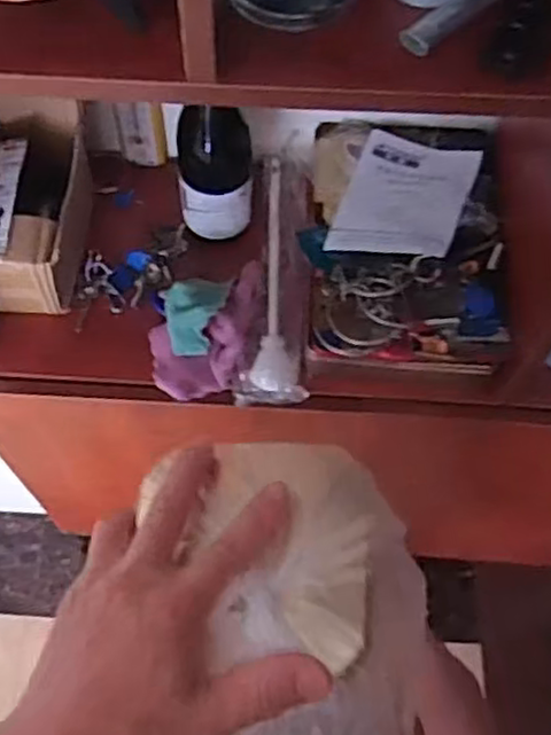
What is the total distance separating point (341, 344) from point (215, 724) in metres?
0.489

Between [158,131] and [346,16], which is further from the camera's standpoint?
[158,131]

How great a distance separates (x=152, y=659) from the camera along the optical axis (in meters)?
0.350

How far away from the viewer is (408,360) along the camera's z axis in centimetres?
78.0

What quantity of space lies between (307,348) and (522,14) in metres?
0.411

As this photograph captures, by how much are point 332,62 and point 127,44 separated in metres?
0.128

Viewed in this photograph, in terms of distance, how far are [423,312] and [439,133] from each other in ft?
0.774

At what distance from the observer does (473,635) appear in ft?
4.551

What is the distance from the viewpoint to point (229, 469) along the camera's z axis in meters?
0.440

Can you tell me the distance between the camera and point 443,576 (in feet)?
4.578

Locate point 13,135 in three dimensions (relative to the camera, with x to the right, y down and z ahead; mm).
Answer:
(-284, -252, 836)

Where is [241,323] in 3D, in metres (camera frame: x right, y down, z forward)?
(-0.037, -0.047, 0.852)

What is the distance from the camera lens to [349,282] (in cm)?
81.5

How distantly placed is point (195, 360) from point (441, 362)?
10.01 inches

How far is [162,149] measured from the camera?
3.079 feet

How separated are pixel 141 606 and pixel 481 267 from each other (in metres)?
0.584

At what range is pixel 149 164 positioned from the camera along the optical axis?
0.951 m

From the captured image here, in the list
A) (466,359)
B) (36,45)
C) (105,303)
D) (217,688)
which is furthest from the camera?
(105,303)

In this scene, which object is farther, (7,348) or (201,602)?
(7,348)

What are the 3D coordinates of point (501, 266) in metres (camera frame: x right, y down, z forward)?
(0.233, -0.105, 0.826)

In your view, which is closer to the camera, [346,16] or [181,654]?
[181,654]

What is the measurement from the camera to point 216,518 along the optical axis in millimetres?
421

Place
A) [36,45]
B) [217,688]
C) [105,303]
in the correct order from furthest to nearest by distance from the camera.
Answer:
1. [105,303]
2. [36,45]
3. [217,688]
